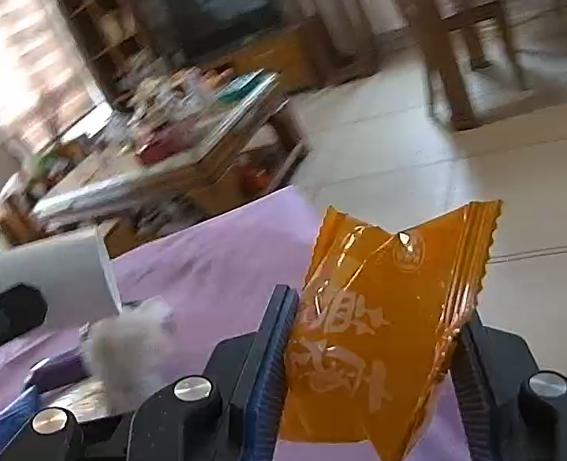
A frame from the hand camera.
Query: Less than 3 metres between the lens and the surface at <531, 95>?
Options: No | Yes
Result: Yes
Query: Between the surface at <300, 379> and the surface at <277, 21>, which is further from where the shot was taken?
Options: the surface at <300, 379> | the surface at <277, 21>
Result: the surface at <277, 21>
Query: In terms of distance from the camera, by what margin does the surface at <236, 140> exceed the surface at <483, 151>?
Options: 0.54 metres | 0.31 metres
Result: 0.31 metres
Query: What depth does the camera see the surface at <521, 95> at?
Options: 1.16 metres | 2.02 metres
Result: 2.02 metres
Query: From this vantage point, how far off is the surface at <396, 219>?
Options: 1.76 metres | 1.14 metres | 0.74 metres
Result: 1.76 metres
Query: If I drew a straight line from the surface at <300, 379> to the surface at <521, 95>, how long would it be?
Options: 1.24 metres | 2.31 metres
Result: 2.31 metres
